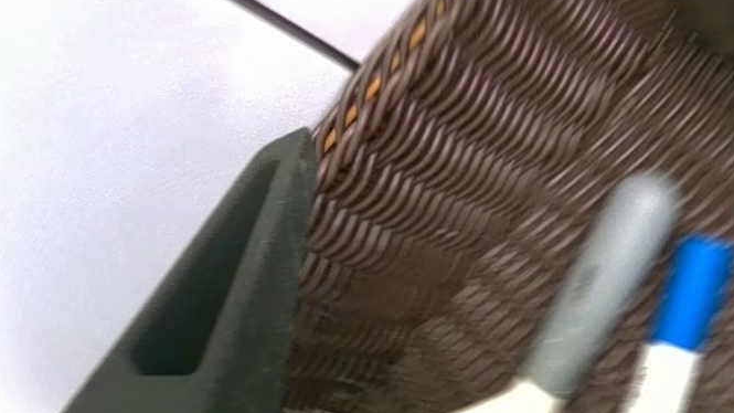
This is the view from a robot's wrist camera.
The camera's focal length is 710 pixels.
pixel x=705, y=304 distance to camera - 22.8 cm
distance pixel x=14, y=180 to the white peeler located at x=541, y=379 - 18.2 cm
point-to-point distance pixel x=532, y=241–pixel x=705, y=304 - 7.5 cm
